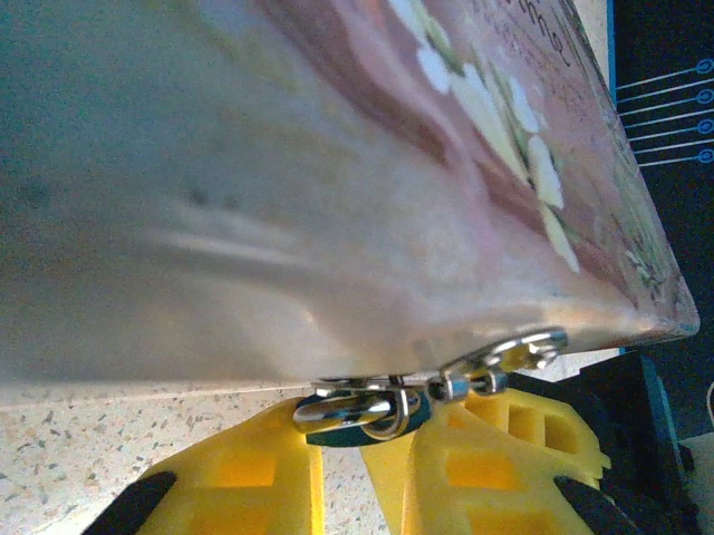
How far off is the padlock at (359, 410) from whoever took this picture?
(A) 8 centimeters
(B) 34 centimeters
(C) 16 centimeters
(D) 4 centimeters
(A)

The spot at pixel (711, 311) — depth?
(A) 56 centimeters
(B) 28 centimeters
(A)

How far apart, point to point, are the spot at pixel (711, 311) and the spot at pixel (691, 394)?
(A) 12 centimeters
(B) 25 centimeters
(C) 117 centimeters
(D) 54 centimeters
(A)

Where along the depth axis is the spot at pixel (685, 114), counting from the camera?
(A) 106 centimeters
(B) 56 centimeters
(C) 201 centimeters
(B)

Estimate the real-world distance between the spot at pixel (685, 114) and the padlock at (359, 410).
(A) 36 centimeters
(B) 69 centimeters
(B)

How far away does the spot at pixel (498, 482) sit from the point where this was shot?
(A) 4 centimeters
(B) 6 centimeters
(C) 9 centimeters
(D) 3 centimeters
(B)

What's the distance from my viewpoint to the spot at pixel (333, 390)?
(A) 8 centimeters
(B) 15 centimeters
(A)

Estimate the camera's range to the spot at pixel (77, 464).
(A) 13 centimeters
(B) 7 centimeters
(A)

